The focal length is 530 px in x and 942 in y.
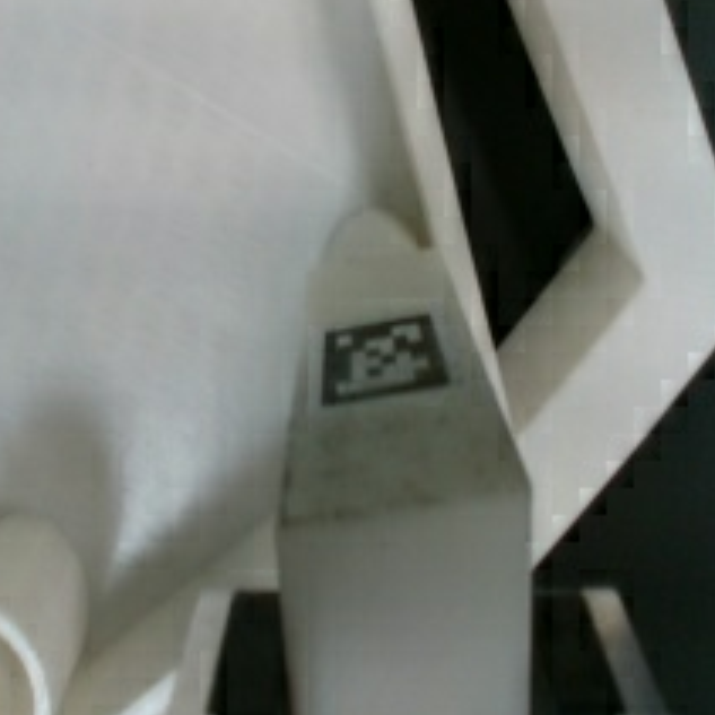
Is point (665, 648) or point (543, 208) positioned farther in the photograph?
point (665, 648)

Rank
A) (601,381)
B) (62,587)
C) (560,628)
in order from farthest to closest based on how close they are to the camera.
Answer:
(62,587) → (601,381) → (560,628)

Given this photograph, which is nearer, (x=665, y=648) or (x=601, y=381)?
(x=601, y=381)

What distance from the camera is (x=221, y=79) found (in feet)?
0.453

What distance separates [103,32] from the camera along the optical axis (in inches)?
5.36

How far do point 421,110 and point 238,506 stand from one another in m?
0.086

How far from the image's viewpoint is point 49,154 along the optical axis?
142 millimetres

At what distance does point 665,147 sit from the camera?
0.385 feet

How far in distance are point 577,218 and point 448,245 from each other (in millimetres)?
43

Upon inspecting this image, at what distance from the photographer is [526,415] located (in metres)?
0.132

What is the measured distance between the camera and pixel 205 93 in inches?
5.47

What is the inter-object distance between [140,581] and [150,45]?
0.291 ft

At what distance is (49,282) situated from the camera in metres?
0.148

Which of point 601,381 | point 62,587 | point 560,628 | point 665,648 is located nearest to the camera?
point 560,628

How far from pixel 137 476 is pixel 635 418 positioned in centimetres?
13.7

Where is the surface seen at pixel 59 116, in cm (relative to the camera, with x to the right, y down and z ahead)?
(-7.7, -3.5, 14.0)

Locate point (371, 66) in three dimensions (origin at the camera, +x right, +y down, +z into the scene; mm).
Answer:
(3, -42, 137)

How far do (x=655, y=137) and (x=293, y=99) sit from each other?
0.282 feet

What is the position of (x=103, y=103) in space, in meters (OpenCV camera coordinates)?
(-0.065, -0.037, 0.139)

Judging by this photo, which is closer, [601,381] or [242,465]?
[601,381]

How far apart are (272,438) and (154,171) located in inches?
2.06

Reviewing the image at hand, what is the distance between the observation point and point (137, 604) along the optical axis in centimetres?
16.7

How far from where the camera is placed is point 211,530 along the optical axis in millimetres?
163
